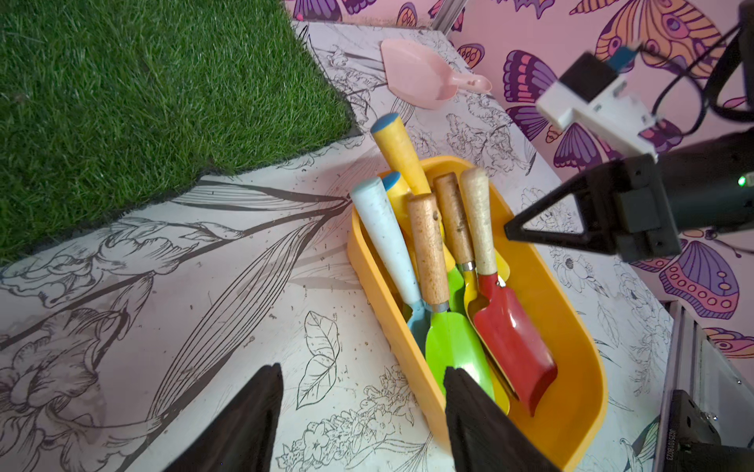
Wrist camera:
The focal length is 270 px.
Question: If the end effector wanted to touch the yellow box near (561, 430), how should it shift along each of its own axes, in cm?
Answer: right by 14.5, down by 12.1, forward by 4.9

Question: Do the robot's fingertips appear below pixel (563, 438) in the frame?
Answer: no

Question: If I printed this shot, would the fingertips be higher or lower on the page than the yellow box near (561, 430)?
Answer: higher

